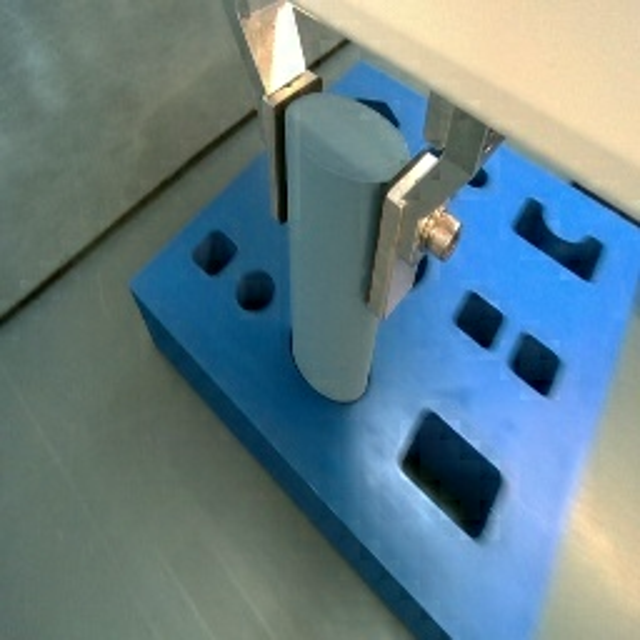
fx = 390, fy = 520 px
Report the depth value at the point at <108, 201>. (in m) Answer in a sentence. The point at <108, 201> has a depth from the camera of 0.295 metres.
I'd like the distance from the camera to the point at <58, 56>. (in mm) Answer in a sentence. From the viewpoint of this photo, the point at <58, 56> is 265 millimetres away.
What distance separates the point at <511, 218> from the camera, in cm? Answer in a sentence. The depth of the point at <511, 218> is 24.6 centimetres.
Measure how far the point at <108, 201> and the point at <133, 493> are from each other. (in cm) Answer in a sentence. The point at <133, 493> lies at a distance from the point at <108, 201> of about 17.0 centimetres.
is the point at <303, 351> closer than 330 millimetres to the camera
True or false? True.
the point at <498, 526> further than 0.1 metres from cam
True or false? True.
